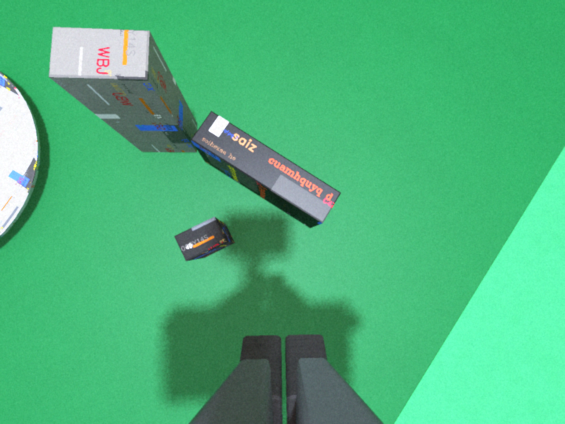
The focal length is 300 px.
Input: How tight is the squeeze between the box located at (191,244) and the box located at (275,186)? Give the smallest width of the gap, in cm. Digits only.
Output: 3.3
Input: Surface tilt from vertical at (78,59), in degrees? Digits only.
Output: 90
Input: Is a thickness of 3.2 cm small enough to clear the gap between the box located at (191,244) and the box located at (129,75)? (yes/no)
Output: Yes.
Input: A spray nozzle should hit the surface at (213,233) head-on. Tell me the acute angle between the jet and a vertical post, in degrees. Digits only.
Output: 0
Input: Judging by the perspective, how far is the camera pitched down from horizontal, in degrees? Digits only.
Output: 82
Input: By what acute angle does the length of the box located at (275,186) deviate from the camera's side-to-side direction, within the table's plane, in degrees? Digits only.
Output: 32
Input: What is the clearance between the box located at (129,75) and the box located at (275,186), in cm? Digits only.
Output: 1.0
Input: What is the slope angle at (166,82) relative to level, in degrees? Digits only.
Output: 90
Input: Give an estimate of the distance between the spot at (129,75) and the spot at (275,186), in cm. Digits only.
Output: 9.7
